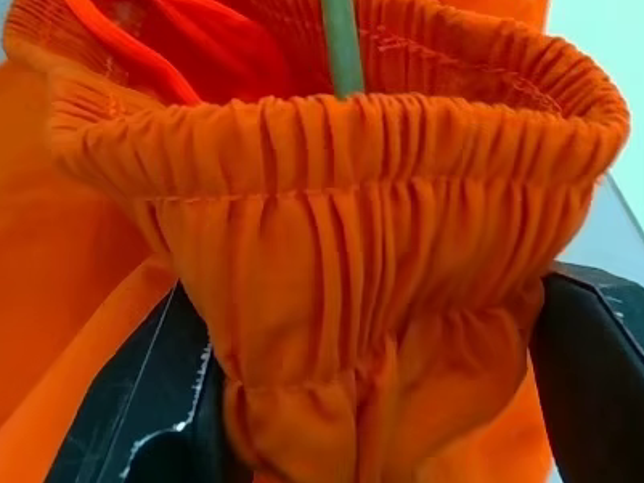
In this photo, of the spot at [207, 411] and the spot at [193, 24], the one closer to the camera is the spot at [207, 411].
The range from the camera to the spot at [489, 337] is 3.1 in.
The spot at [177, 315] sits 2.8 in from the camera.
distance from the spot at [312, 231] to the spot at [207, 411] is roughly 0.8 in
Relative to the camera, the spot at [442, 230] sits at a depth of 2.7 in.
